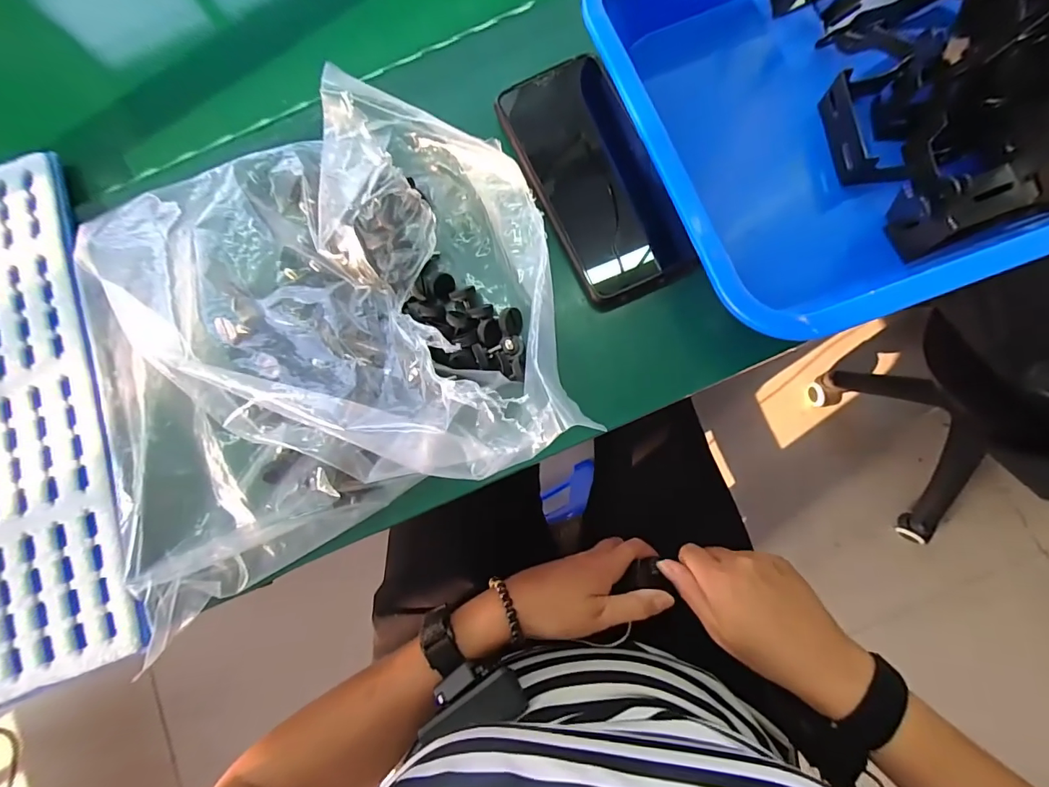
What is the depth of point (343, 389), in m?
0.216
